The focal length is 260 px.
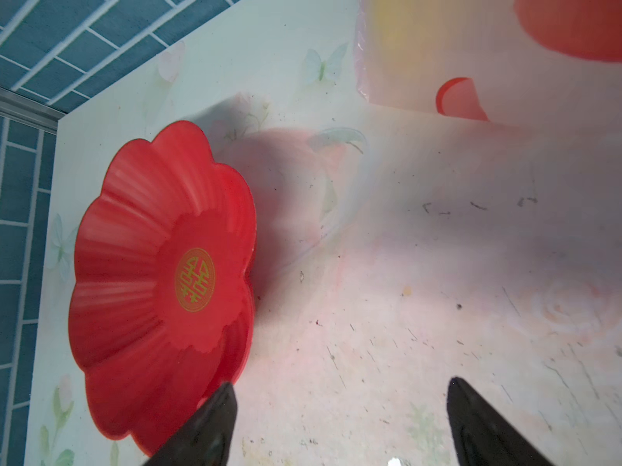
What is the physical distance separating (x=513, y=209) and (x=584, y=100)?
67 mm

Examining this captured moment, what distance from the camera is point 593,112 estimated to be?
0.132m

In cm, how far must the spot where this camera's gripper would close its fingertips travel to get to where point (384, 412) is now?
10.6

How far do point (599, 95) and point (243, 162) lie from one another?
265mm

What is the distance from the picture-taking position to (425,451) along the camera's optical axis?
0.503 ft

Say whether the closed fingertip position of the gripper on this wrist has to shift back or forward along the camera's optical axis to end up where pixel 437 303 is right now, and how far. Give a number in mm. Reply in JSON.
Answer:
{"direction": "forward", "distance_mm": 69}

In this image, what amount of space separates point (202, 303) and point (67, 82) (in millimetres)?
466

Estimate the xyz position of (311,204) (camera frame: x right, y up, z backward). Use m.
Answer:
(0.002, 0.021, -0.222)

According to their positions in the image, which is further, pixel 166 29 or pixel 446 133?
pixel 166 29

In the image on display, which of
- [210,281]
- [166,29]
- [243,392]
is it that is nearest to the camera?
[243,392]

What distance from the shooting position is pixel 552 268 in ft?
0.435

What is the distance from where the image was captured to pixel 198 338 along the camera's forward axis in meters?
0.261

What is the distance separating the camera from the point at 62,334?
420 millimetres

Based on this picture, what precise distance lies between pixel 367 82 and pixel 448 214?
0.118 metres

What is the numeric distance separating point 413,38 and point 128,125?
0.382 meters

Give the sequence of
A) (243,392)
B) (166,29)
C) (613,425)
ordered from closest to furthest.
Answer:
(613,425)
(243,392)
(166,29)

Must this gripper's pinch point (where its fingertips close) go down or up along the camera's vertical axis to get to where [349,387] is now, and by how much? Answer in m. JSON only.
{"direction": "down", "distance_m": 0.051}

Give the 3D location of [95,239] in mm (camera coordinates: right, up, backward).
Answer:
(-218, -7, -295)

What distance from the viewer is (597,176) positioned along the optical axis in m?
0.128

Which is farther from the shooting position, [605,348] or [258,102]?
[258,102]

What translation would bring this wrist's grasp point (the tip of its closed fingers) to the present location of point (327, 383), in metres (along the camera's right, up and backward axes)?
(0.004, -0.053, -0.102)

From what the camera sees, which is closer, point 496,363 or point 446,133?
point 496,363

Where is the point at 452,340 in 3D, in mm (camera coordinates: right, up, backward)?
(89, -63, -154)

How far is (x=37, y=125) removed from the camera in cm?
53.1

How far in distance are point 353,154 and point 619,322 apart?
0.182m

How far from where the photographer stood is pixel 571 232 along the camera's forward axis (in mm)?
130

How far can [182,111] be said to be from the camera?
1.101 ft
